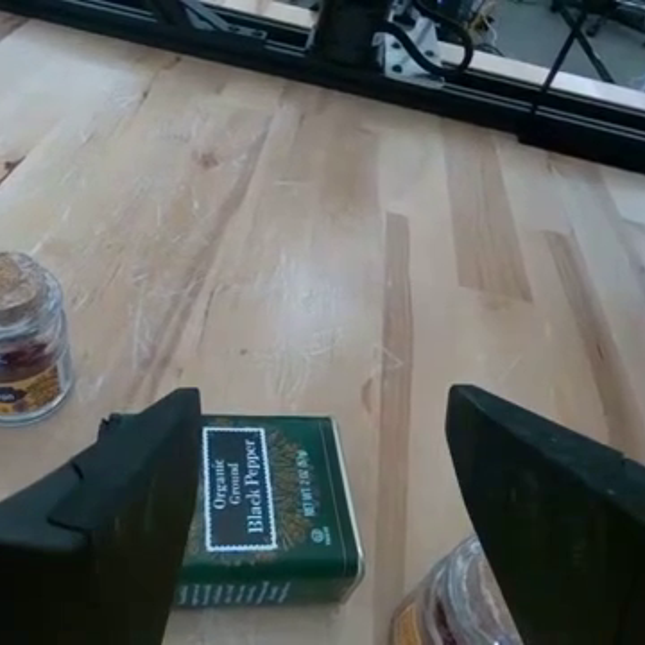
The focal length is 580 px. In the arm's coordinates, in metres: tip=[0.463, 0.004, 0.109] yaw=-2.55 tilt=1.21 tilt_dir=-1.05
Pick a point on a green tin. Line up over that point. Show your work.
Green tin: pixel (275, 554)
Going straight down, the gripper lands at: (241, 638)
Error right in the image ≈ 0.005 m
Error up in the image ≈ 0.012 m
Image right, in the arm's axes = (cos(yaw), sin(yaw)) = (cos(-2.55), sin(-2.55)) = (-0.830, -0.558)
Image up, in the arm's axes = (-sin(yaw), cos(yaw)) = (0.558, -0.830)
Move = error right × image right + error up × image up = 0.005 × (-0.830, -0.558) + 0.012 × (0.558, -0.830) = (0.003, -0.013) m
Target = tip + move = (0.463, 0.004) + (0.003, -0.013) = (0.466, -0.009) m
Length of the move = √(0.003² + (-0.013)²) = 0.013 m
Lined up before the move (within 0.02 m)? 0.013 < 0.02, so yes
